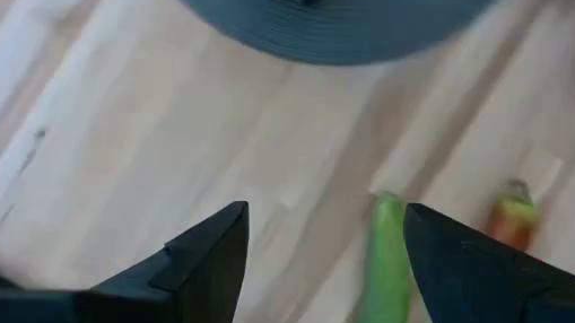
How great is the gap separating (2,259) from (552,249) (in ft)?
1.51

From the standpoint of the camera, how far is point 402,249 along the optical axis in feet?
0.91

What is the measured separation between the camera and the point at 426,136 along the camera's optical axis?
0.30m

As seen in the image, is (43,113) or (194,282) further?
(43,113)

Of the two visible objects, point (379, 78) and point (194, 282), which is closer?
point (194, 282)

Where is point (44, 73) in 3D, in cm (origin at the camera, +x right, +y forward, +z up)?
(-19.5, 29.8, 7.0)

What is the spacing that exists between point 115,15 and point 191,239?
0.917ft

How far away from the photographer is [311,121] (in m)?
0.30

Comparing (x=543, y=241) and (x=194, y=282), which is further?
(x=543, y=241)

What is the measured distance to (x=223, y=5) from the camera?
294 mm

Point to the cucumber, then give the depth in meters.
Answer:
(385,278), 0.275 meters

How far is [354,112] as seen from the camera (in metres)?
0.30

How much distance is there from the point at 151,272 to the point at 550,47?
35.7 cm

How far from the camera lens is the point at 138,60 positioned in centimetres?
29.7

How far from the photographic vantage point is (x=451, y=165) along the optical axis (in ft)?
0.99

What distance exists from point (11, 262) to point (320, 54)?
30.4 cm

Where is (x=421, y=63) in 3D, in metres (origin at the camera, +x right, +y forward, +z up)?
(0.112, 0.298, 0.081)

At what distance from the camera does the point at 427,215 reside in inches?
3.71
